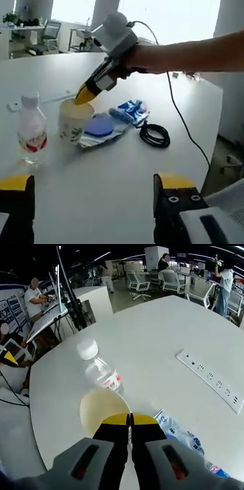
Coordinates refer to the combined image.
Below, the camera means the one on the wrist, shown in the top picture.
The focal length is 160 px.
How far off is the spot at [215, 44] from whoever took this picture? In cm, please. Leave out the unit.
24.0

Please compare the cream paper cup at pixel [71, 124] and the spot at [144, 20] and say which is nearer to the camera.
cream paper cup at pixel [71, 124]

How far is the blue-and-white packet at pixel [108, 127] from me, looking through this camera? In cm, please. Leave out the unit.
49.6

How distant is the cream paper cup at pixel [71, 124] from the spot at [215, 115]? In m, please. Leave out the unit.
0.871

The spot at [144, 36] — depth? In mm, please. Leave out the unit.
2519

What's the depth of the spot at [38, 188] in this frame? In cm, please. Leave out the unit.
28.3

